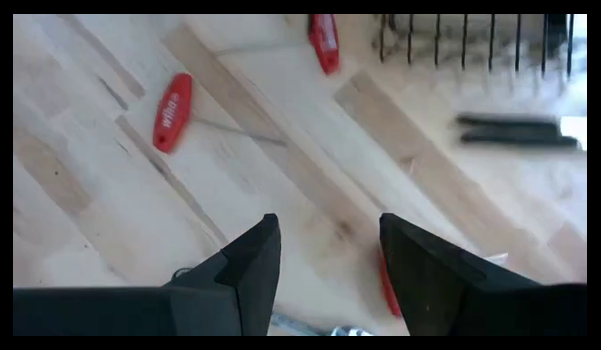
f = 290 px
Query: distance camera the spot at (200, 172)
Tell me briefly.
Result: Roughly 28.1 cm.
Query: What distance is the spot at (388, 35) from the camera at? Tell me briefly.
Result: 30.1 cm.
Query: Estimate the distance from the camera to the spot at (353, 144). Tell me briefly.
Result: The spot at (353, 144) sits about 28.9 cm away.
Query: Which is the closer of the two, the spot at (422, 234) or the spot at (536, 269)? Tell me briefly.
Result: The spot at (422, 234) is closest.
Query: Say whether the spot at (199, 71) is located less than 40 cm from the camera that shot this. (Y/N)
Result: Y
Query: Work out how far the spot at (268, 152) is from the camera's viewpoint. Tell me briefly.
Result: Close to 28.5 cm.
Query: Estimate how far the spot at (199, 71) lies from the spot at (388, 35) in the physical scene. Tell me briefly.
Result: ~19.8 cm
